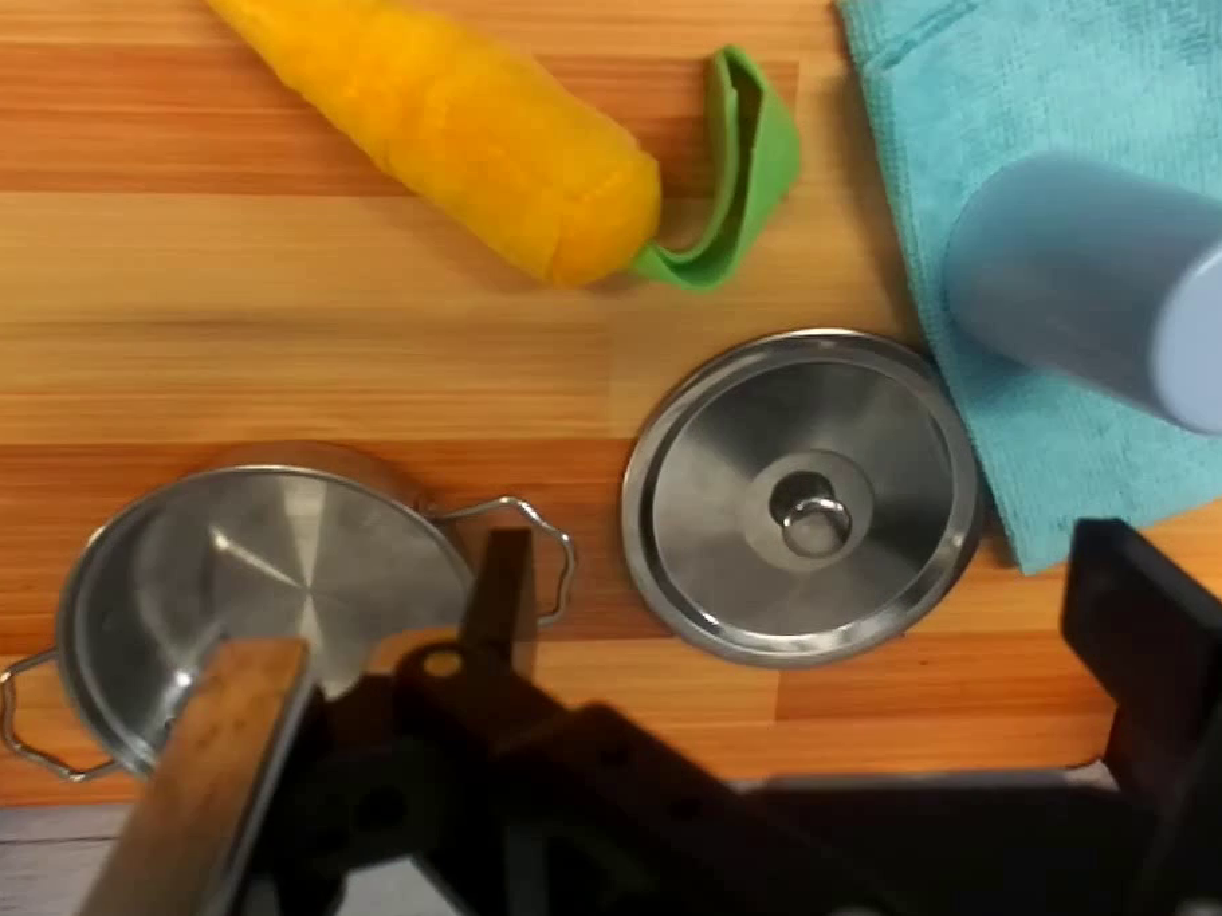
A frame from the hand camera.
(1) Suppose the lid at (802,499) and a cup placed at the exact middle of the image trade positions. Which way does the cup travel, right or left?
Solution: right
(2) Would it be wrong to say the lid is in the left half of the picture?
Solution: yes
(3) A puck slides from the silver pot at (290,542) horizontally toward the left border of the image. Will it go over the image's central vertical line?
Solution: no
